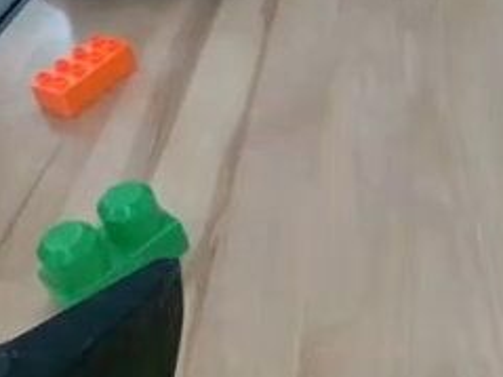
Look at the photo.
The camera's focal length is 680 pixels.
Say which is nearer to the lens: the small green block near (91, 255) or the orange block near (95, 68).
the small green block

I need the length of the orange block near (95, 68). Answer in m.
roughly 0.067 m

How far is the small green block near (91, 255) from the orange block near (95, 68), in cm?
roughly 18.1 cm

